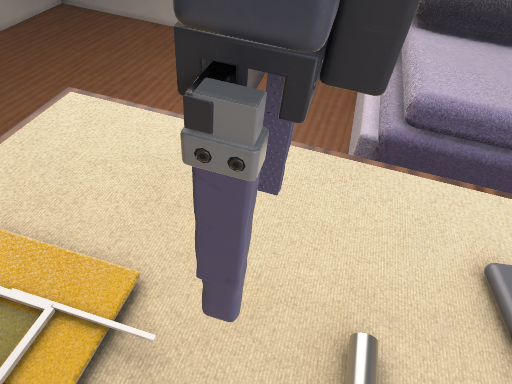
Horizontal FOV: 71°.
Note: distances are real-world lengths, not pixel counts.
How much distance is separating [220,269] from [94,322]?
29.4 centimetres

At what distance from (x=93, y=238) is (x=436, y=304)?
0.440m

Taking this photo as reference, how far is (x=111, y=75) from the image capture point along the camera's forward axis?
218.3cm

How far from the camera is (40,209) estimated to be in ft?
1.608

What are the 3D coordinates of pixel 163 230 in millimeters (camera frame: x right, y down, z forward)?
(-125, 52, 485)

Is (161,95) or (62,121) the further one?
(161,95)

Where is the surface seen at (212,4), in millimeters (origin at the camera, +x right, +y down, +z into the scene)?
(-10, -44, 85)

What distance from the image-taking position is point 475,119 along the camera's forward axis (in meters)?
1.315

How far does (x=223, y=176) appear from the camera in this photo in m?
0.102

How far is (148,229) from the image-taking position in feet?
1.586

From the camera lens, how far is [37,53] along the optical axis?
7.512ft

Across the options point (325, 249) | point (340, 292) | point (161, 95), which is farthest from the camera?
point (161, 95)

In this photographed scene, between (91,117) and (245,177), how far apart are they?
0.637 meters

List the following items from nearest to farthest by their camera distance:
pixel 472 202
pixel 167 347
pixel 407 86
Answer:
pixel 167 347, pixel 472 202, pixel 407 86

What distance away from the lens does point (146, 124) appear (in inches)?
25.56

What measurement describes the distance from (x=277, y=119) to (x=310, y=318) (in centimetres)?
29.1

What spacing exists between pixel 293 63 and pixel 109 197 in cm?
48.2

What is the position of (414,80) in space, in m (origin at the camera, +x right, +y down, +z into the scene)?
(0.639, -0.450, 1.451)

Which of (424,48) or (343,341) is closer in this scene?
(343,341)

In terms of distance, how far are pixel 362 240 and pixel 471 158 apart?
1.109 m

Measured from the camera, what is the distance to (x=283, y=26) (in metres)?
0.084

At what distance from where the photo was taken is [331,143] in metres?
1.901

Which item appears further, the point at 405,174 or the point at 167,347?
the point at 405,174
